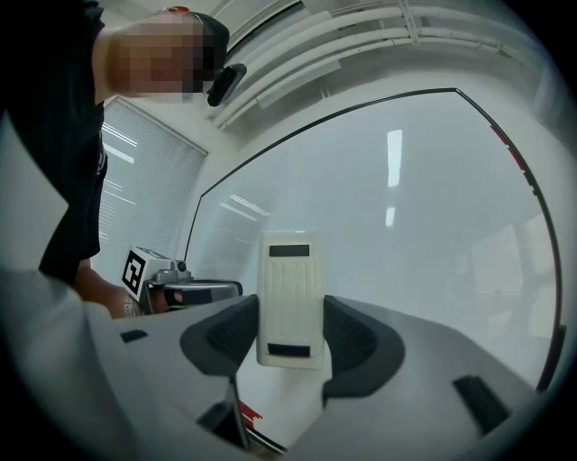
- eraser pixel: (x=289, y=296)
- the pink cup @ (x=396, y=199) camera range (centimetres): not in view
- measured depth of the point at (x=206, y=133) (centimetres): 114
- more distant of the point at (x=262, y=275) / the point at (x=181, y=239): point at (x=181, y=239)
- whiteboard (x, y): (x=407, y=225)
